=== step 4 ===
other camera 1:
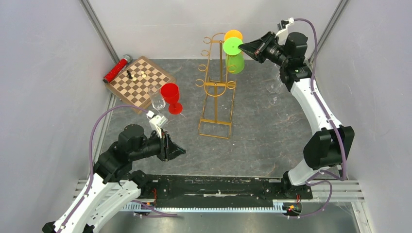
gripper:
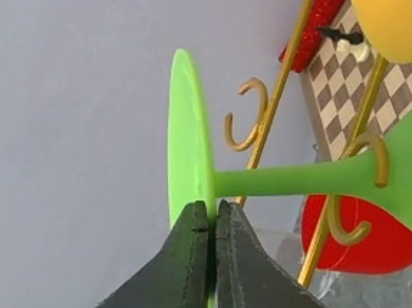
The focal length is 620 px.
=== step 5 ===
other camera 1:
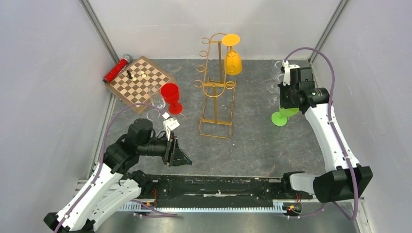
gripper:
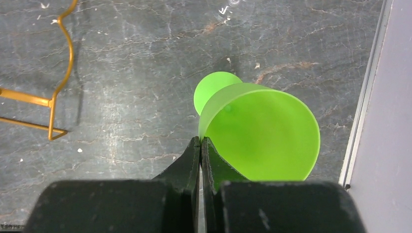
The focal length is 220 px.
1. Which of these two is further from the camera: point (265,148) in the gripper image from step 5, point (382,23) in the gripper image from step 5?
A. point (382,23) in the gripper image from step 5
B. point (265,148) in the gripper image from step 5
A. point (382,23) in the gripper image from step 5
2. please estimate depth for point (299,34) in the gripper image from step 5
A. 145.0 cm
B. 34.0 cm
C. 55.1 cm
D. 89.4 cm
B. 34.0 cm
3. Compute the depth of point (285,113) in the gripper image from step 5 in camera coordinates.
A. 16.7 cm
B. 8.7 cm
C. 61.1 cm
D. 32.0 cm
A. 16.7 cm
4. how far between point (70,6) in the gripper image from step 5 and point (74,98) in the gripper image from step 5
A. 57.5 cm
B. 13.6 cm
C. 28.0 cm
B. 13.6 cm
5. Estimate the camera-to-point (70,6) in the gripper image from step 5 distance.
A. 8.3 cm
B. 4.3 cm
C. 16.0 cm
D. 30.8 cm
D. 30.8 cm
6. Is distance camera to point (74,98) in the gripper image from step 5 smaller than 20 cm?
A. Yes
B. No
B. No
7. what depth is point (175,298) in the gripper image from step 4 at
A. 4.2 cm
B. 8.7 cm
B. 8.7 cm
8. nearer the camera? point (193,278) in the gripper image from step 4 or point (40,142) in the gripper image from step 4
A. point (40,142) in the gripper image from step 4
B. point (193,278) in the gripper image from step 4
B. point (193,278) in the gripper image from step 4
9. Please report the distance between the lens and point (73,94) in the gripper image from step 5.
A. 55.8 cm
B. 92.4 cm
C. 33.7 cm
C. 33.7 cm
